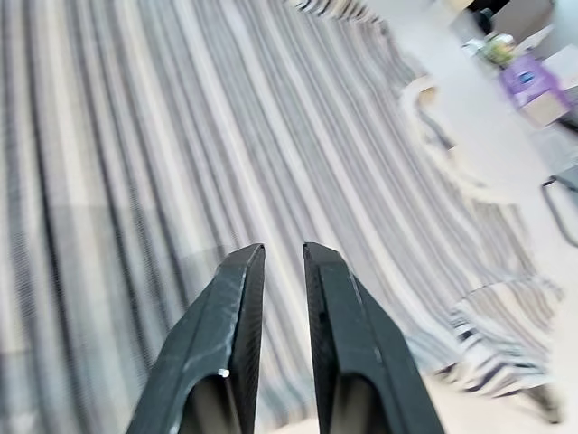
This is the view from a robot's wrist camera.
Is the spot at [77, 372] or the fabric located at [136, 136] the nearer one? the spot at [77, 372]
I'd like the distance from the camera to the spot at [267, 14]. approximately 25.4 centimetres
Tell me: the spot at [313, 119] or the spot at [116, 403], which is nearer the camera? the spot at [116, 403]
distance from the spot at [396, 108] to the spot at [502, 407]? approximately 26.9 centimetres
Relative to the camera, is the spot at [449, 157] nearer than the spot at [502, 407]? Yes or no? no
depth of the spot at [396, 108] approximately 28.8 centimetres
Could you work out the distance between the spot at [267, 14] and the fabric located at [136, 136]? approximately 19.5 centimetres
